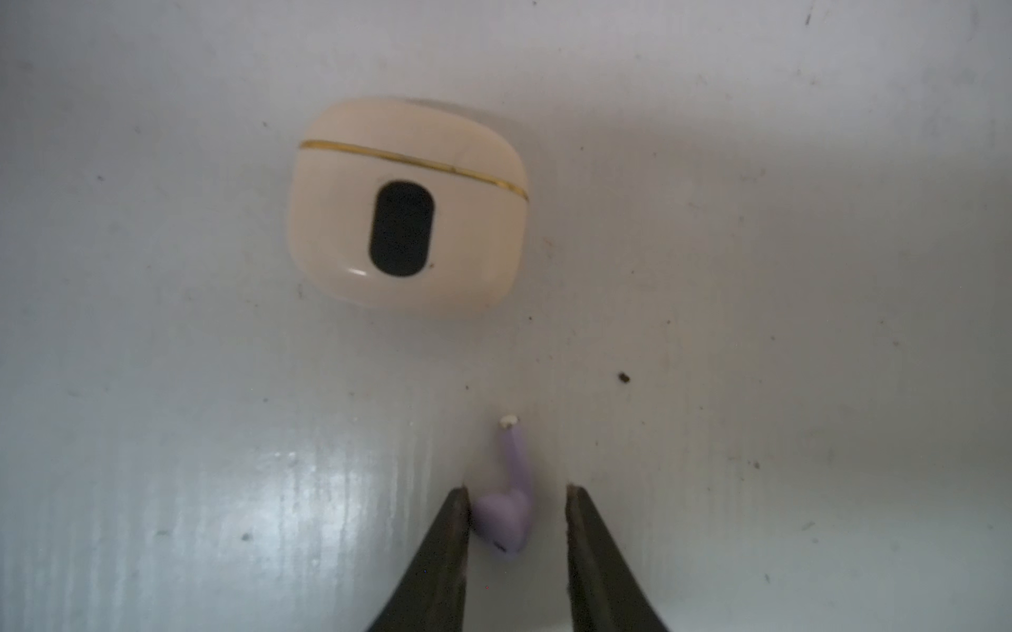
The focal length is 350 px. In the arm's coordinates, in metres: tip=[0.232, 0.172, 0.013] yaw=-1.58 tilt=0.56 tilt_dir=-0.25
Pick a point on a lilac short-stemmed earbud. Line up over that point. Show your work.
Lilac short-stemmed earbud: pixel (509, 503)
Where the gripper would land: (514, 506)
Error right in the image ~ -0.001 m
Error up in the image ~ 0.001 m
Image right, in the arm's axes = (cos(yaw), sin(yaw)) = (cos(-1.58), sin(-1.58)) = (-0.009, -1.000)
Image up, in the arm's axes = (-sin(yaw), cos(yaw)) = (1.000, -0.009)
Move = error right * image right + error up * image up = -0.001 * (-0.009, -1.000) + 0.001 * (1.000, -0.009) = (0.001, 0.001) m
Target = tip + move = (0.232, 0.172) + (0.001, 0.001) = (0.233, 0.173) m
Distance to move = sqrt(0.001**2 + 0.001**2) = 0.001 m
Lined up before moving (within 0.02 m)? 0.001 < 0.02, so yes
